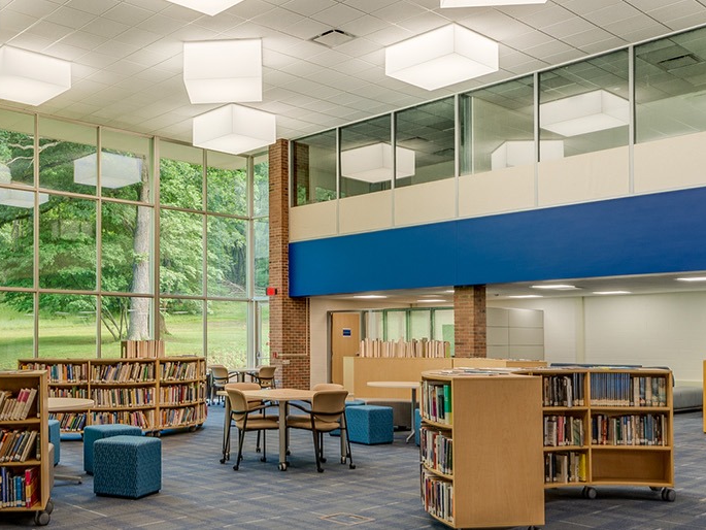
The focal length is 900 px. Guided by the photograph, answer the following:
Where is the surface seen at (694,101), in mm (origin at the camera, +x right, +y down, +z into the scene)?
(4341, -2136, 12869)

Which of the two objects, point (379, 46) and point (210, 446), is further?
point (379, 46)

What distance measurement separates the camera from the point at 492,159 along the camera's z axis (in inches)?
585

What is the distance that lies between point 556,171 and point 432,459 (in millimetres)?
8058

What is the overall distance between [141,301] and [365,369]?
5031 millimetres

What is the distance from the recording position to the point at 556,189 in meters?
13.9

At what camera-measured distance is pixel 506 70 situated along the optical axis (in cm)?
1424

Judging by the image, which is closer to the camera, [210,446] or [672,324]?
[210,446]

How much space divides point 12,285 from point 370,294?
258 inches

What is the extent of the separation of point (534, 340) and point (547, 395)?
11.0 m

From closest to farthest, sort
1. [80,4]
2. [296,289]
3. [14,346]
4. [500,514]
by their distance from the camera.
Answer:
[500,514], [80,4], [14,346], [296,289]

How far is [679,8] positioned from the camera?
39.4 feet

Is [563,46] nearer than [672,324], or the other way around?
[563,46]

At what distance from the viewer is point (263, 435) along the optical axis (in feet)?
33.4

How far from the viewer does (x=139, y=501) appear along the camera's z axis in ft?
23.7

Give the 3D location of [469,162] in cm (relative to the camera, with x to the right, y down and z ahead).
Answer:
(181, -166, 1516)

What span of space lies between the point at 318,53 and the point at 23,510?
8197mm

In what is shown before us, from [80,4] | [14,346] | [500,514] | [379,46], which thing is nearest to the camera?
[500,514]

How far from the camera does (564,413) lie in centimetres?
797

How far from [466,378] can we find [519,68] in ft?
28.8

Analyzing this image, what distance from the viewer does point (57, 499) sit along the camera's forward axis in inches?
282

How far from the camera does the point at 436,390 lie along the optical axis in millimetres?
6737

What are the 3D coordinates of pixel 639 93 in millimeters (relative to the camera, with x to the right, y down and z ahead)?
(3825, -2357, 13369)
